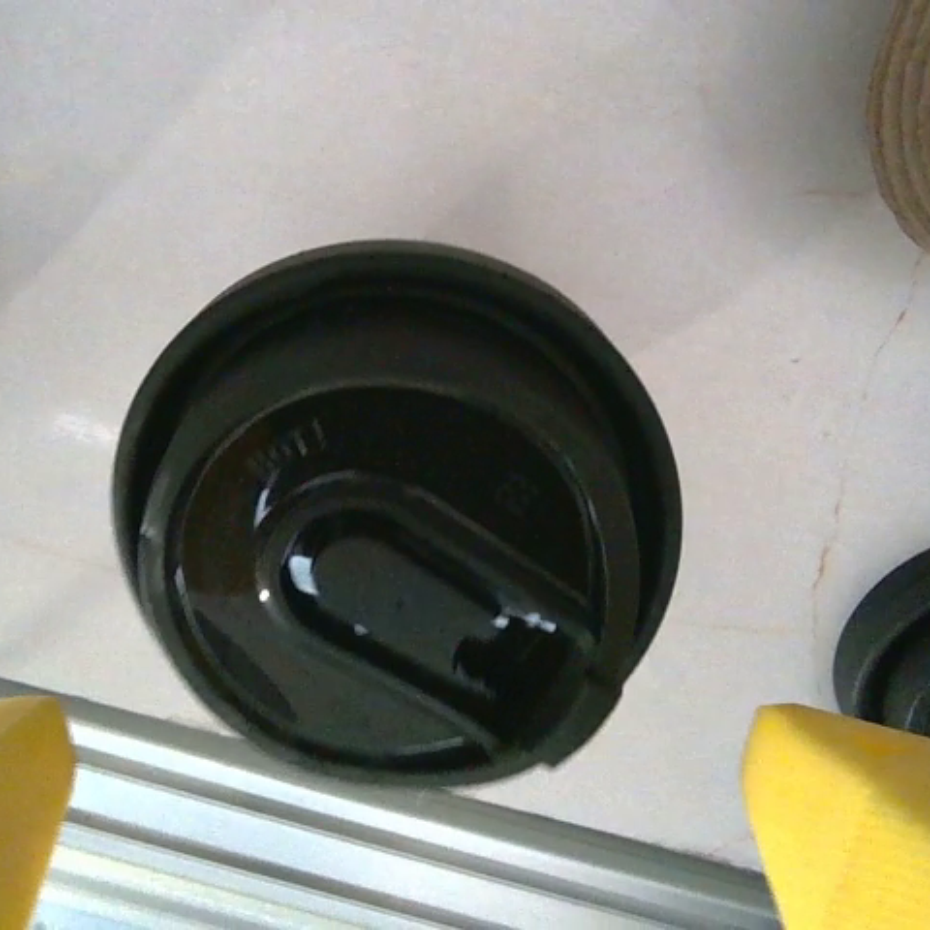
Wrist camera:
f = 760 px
### What planar nudge makes the fingers point straight at the black lid near (398, 504)? Report lengths in mm. A rough figure will do. Format: JSON Count left and up as positive.
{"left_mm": 1, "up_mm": 21}

### Would the black lid near (398, 504) remain out ahead of the end effector after it moves 9mm forward? Format: JSON
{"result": true}

